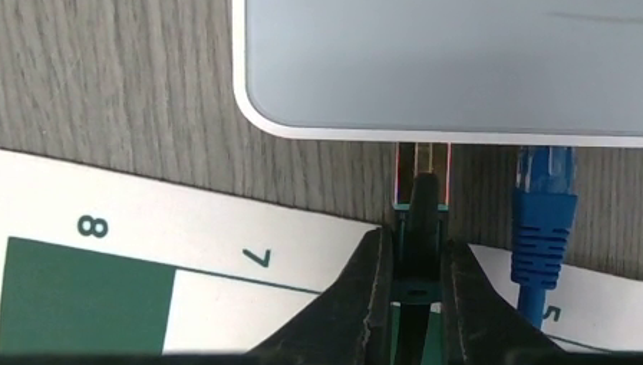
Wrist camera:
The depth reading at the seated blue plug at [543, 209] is 5.2 inches.
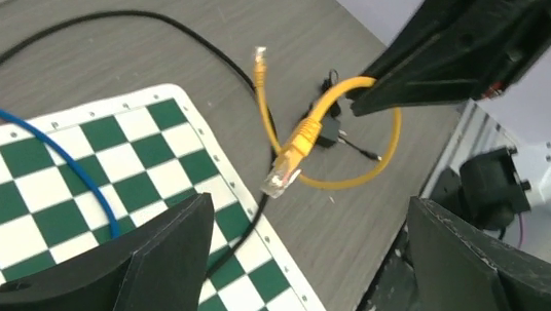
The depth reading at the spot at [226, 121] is 22.1 inches.
